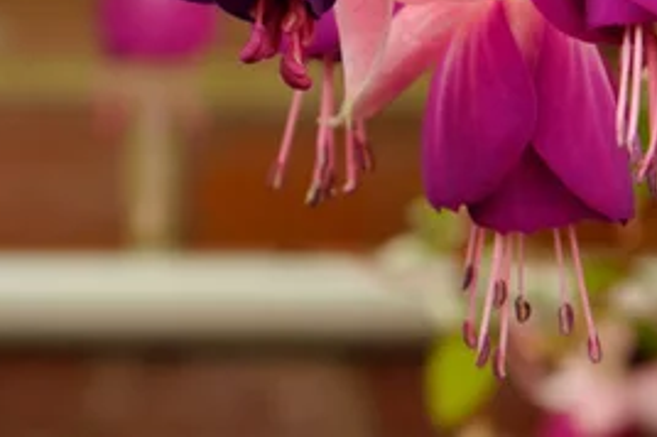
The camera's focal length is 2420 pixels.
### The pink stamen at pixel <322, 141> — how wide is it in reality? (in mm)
Approximately 2 mm.

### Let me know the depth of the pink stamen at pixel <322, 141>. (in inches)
Its depth is about 12.6 in.

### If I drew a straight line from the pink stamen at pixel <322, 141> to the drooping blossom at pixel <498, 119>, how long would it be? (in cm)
Straight line: 2.4 cm.

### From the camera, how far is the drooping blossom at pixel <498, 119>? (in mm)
I'd estimate 317 mm.

